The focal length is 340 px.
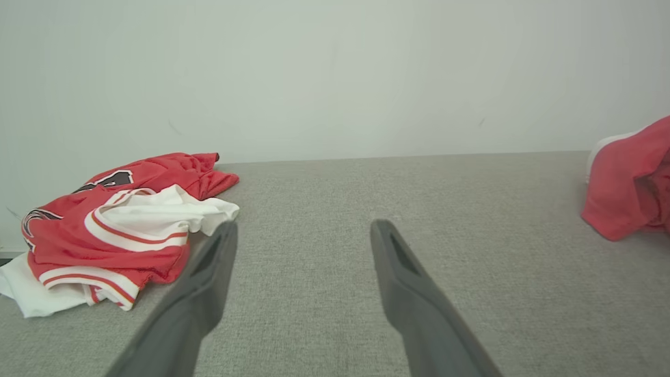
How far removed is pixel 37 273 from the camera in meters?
0.25

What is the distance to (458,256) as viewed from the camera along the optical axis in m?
0.28

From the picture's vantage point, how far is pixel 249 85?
0.61m

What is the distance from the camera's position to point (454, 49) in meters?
0.60

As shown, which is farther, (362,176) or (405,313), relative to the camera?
(362,176)

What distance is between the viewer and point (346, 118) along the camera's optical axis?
639mm

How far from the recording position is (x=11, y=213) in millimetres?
691

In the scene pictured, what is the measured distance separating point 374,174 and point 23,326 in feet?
1.27

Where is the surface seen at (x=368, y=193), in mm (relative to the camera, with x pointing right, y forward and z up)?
(38, 376, -7)

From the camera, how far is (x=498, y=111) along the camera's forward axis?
2.118ft

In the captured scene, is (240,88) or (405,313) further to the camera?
(240,88)

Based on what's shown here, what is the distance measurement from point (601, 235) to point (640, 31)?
1.646 ft

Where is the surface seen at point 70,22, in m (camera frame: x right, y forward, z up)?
(-0.462, 0.552, 0.295)

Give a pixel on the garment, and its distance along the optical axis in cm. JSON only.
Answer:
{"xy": [668, 173], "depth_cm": 27.8}

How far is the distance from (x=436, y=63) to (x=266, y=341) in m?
0.55

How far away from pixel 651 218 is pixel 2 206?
1118mm

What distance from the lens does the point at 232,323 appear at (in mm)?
226

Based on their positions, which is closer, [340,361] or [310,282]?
[340,361]
